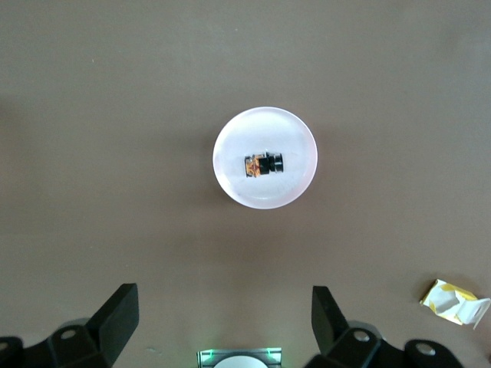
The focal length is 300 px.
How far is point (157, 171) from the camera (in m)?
0.55
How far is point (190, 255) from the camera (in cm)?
60.3
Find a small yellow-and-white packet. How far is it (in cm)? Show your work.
Pixel: (456, 301)
Opposite edges: (448, 320), (460, 288)
Size in the image = sqrt((460 - 448)**2 + (320 - 288)**2) = 34 px
True size ~ 7.4 cm
Depth = focal length * true size / size in the image = 300 * 7.4 / 34 = 65.3 cm
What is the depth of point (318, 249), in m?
0.61
